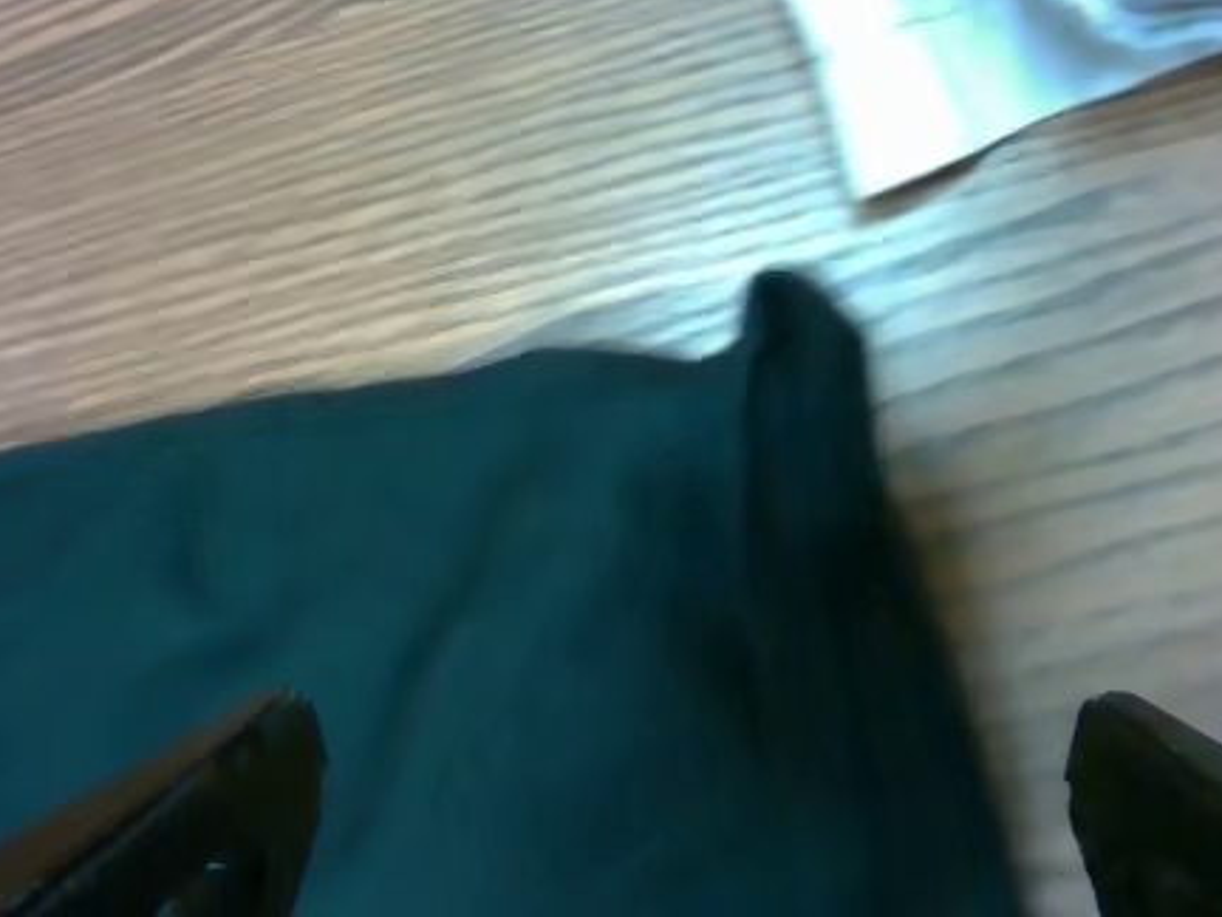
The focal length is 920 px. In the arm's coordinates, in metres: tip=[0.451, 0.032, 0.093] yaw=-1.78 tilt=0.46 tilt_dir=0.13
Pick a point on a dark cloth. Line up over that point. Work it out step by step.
Dark cloth: pixel (553, 553)
Where the gripper would land: (766, 579)
Error right in the image ≈ -0.046 m
Error up in the image ≈ 0.003 m
Image right, in the arm's axes = (cos(yaw), sin(yaw)) = (cos(-1.78), sin(-1.78)) = (-0.208, -0.978)
Image up, in the arm's axes = (-sin(yaw), cos(yaw)) = (0.978, -0.208)
Move = error right × image right + error up × image up = -0.046 × (-0.208, -0.978) + 0.003 × (0.978, -0.208) = (0.013, 0.044) m
Goal = tip + move = (0.451, 0.032) + (0.013, 0.044) = (0.464, 0.076) m
Distance to move = √(0.013² + 0.044²) = 0.046 m
Lined up before moving (within 0.02 m)? 0.046 ≥ 0.02, so no
